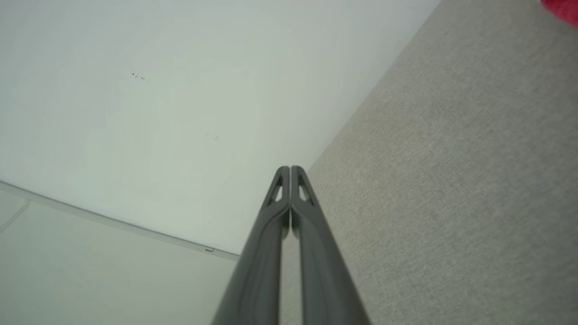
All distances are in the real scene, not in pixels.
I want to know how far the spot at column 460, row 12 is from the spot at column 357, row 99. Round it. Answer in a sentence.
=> The spot at column 460, row 12 and the spot at column 357, row 99 are 13 in apart.
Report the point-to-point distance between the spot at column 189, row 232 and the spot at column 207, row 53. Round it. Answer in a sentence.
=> The segment joining the spot at column 189, row 232 and the spot at column 207, row 53 has a length of 32 in.
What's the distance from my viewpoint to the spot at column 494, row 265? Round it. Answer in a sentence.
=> The spot at column 494, row 265 is at a depth of 5 in.
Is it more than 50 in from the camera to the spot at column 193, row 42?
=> no
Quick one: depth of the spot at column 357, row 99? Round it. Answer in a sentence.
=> Along the camera's viewing axis, the spot at column 357, row 99 is 24 in out.
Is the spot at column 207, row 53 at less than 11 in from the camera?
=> no
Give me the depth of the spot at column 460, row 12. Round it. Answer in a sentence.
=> The distance between the lens and the spot at column 460, row 12 is 11 in.
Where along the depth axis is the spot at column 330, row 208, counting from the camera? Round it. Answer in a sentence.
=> The camera sees the spot at column 330, row 208 at a depth of 13 in.
